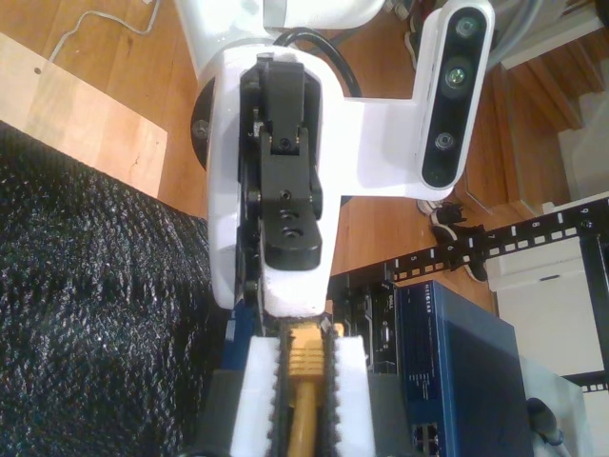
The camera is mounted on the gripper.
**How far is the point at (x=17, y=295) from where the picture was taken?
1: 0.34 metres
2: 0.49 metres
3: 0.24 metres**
2: 0.49 metres

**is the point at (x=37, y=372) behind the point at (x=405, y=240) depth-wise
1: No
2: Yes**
1: No

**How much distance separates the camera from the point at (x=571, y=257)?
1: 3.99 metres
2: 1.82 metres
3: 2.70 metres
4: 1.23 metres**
3: 2.70 metres

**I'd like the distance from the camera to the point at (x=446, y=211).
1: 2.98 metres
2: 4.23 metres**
1: 2.98 metres

